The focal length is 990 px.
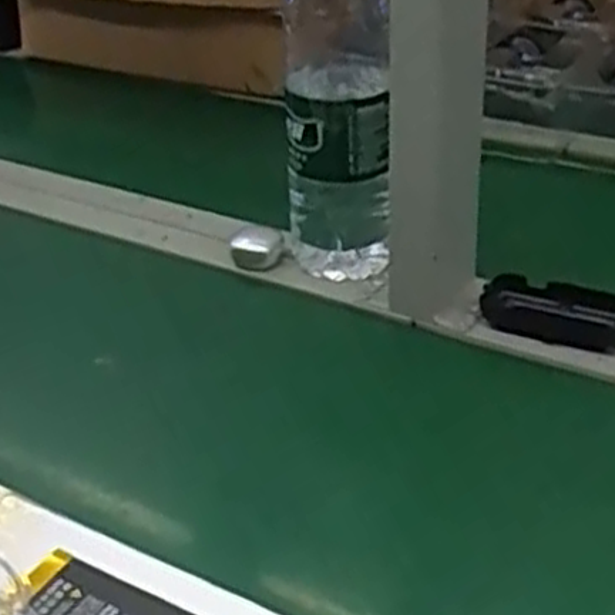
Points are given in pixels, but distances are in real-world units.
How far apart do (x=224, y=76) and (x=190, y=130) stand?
0.112 metres

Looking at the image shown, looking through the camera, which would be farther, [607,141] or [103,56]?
[103,56]

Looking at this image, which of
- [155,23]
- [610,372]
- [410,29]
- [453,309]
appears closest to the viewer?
[410,29]

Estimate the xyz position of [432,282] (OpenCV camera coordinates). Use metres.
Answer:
(0.096, -0.019, 0.764)

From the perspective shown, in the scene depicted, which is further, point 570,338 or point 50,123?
point 50,123

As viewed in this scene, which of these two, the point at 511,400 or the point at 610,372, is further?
the point at 511,400

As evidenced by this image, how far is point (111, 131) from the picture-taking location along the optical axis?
4.136 ft

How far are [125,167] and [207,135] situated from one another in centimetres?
15.8

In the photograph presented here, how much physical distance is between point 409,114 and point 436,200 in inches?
2.57

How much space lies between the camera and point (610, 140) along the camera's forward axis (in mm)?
1035

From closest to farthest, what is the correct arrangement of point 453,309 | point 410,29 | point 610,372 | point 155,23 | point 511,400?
point 410,29, point 610,372, point 453,309, point 511,400, point 155,23

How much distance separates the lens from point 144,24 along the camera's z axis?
124.4 cm

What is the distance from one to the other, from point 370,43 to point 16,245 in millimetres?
391

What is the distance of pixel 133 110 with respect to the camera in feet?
4.136

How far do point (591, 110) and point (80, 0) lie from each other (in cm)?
66.9

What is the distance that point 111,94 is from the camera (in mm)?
1311

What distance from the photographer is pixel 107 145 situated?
4.138ft

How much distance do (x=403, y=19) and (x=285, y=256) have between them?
0.853 ft

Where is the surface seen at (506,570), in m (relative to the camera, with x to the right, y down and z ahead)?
(0.200, 0.265, 1.027)

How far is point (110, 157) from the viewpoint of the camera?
1256 mm

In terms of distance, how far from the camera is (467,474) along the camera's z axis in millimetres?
1035

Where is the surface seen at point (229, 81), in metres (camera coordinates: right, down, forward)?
(-0.099, -0.288, 1.247)

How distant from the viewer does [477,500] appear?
40.40 inches
